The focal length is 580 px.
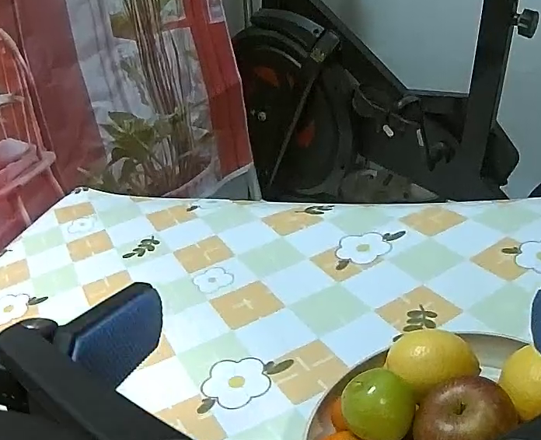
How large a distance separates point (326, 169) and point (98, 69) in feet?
2.069

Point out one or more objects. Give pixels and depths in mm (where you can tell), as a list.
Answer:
- red apple [465, 416]: 314 mm
- checked tablecloth [348, 288]: 540 mm
- green apple [381, 404]: 332 mm
- orange [340, 439]

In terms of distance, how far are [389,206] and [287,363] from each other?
10.17 inches

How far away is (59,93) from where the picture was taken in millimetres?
1099

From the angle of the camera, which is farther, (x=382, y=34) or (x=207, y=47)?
(x=382, y=34)

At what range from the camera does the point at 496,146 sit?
115.1 cm

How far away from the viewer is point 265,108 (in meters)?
1.505

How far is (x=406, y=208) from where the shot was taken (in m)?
0.639

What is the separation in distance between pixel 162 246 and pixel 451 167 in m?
0.759

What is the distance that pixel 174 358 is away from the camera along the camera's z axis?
0.501 metres

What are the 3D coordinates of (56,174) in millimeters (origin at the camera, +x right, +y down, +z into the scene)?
(-444, -84, 1143)

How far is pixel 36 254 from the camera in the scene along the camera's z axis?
27.40 inches

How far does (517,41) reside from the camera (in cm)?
122.8

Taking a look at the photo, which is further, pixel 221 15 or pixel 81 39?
pixel 221 15

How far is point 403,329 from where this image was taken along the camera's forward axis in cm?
47.7

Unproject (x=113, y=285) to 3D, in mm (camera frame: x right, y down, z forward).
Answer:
(-171, 73, 615)

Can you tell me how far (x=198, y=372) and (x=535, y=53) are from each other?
1123 mm

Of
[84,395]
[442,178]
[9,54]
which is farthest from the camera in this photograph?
[442,178]
